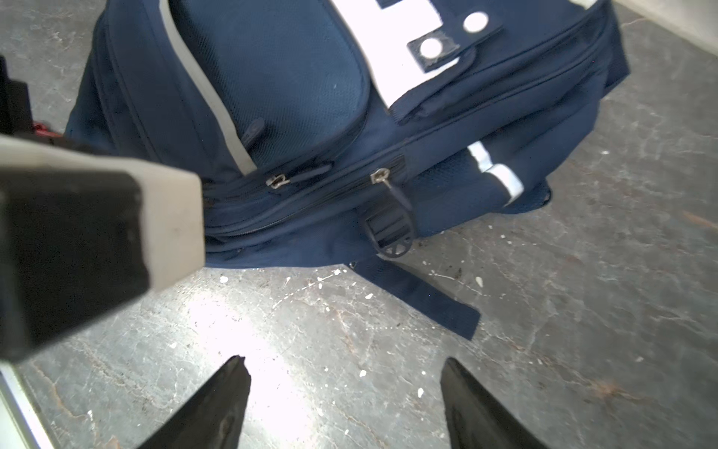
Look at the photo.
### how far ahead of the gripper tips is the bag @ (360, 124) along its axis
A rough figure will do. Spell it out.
One hundred eight millimetres.

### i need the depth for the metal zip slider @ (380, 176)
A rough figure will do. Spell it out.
One hundred sixty-three millimetres.

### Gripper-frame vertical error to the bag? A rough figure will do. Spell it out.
Sixty-nine millimetres up.

